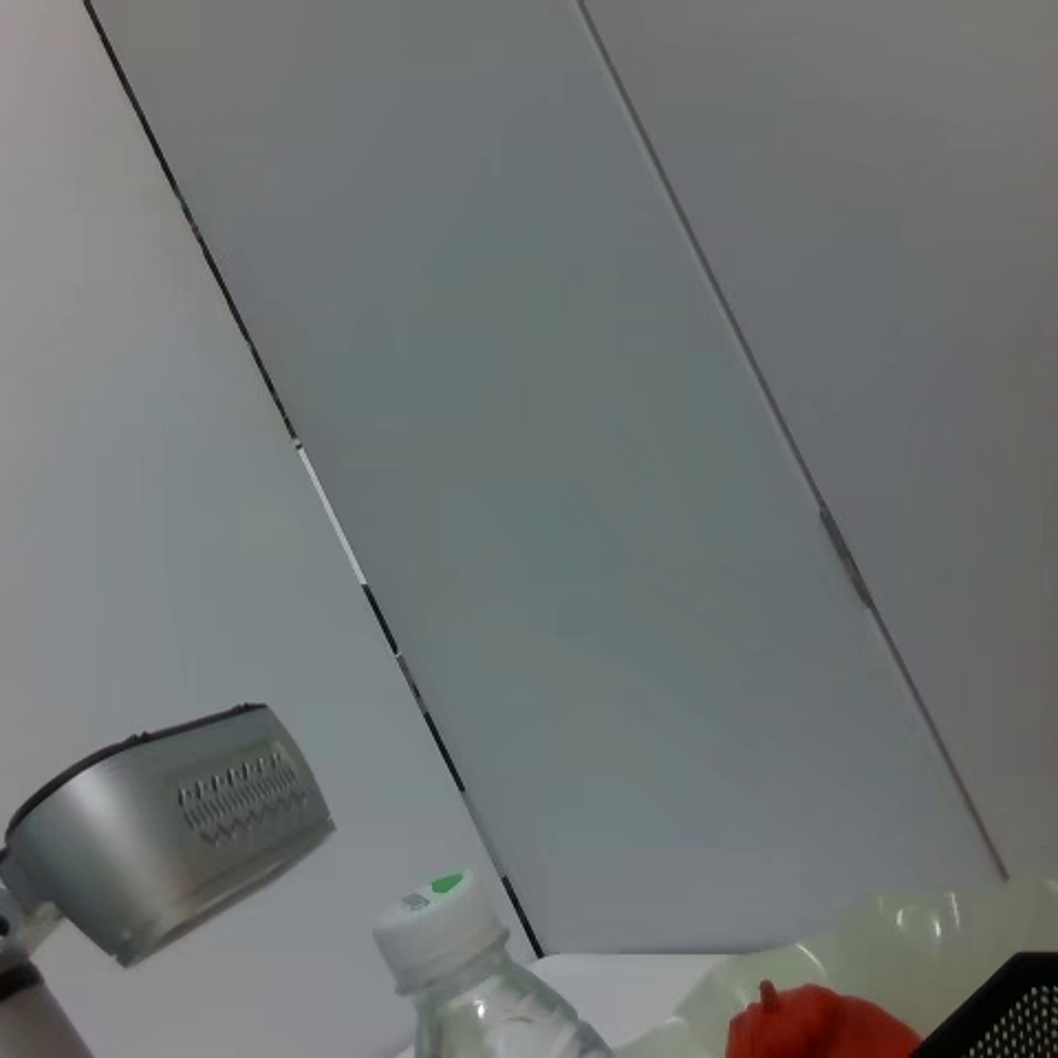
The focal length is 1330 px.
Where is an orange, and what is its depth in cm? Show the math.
Location: (821, 1026)
Opposite edges: (732, 1019), (898, 1019)
Size in the image = 898 - 732 = 166 px
Actual size ≈ 5.6 cm
Distance = focal length · actual size / size in the image = 1330 · 5.6 / 166 = 44.9 cm
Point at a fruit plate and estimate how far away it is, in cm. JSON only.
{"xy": [964, 913], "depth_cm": 52.7}
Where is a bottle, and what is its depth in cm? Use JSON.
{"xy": [437, 909], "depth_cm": 34.6}
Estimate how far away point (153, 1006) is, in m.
0.802
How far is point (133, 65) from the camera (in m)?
0.908
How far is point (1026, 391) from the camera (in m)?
0.500
